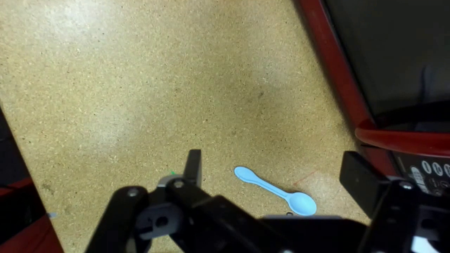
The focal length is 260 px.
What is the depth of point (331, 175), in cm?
42.2
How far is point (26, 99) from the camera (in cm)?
32.8
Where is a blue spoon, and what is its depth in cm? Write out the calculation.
Location: (302, 204)
Endpoints: (239, 166), (315, 212)
Apparent span = √((315 - 239)² + (212 - 166)²) = 89 px
Actual span ≈ 14.4 cm
Distance from the camera = focal length × actual span / apparent span = 260 × 14.4 / 89 = 42.1 cm
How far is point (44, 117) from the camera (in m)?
0.33
